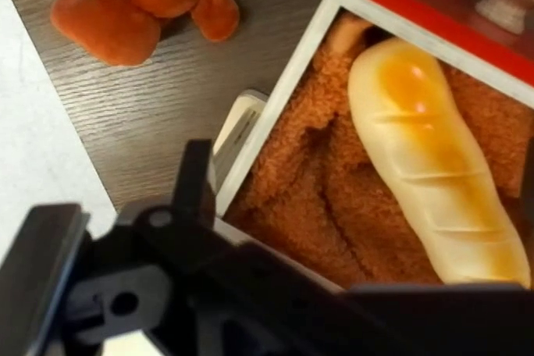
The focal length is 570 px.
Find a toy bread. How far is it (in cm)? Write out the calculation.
Position in the image: (425, 154)
Edges: (393, 194), (481, 151)
Apparent span = √((481 − 393)² + (194 − 151)²) = 98 px
Physical span ≈ 3.0 cm
Distance = focal length × physical span / apparent span = 570 × 3.0 / 98 = 17.4 cm
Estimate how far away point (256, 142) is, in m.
0.20
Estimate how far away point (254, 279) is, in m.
0.09
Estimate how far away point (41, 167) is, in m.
1.32
